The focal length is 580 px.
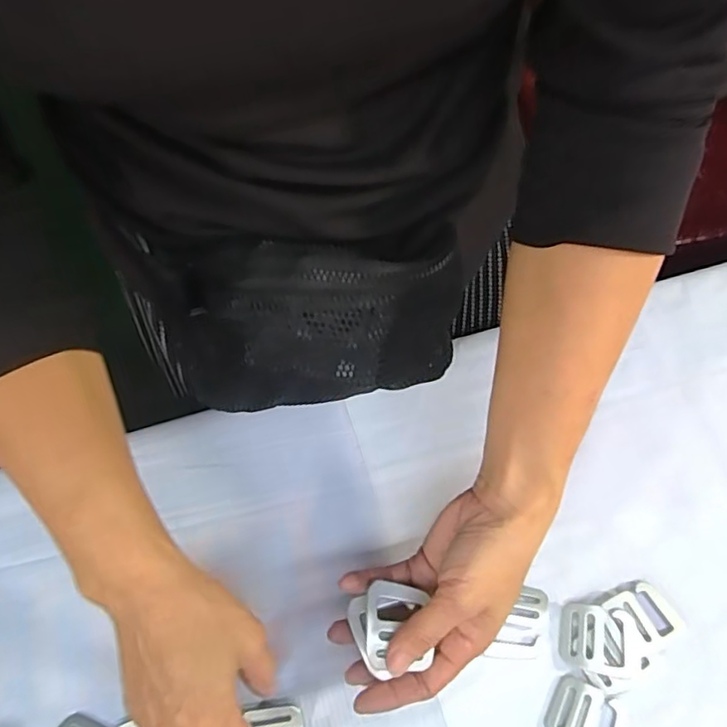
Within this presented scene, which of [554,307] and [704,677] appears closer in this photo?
[554,307]

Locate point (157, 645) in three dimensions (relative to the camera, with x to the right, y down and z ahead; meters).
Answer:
(-0.096, 0.131, 0.262)

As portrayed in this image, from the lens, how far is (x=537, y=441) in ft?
0.96

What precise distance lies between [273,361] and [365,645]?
0.547 ft

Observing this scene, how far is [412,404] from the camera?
432 mm

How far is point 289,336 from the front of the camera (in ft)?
1.07

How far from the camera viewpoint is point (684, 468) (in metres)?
0.39

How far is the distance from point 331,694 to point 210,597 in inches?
4.91

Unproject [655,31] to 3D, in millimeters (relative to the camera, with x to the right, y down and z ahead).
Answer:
(105, -118, 213)

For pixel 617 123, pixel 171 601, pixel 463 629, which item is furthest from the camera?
pixel 463 629

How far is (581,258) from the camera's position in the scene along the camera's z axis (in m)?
0.27

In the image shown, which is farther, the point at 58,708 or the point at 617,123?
the point at 58,708

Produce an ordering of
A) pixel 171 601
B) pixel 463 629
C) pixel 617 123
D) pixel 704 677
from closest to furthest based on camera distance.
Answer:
pixel 617 123
pixel 171 601
pixel 463 629
pixel 704 677

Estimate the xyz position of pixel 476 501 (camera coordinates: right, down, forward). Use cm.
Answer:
(6.4, 7.8, 31.5)

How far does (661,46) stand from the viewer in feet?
0.72

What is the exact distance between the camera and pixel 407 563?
1.105 ft

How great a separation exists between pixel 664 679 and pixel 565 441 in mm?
177

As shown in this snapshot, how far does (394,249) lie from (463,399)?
13.1cm

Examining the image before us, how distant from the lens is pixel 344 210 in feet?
1.04

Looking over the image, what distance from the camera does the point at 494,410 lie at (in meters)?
0.32

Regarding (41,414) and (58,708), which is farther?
(58,708)

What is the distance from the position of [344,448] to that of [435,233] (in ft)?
0.55

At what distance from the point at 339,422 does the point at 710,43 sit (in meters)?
0.30
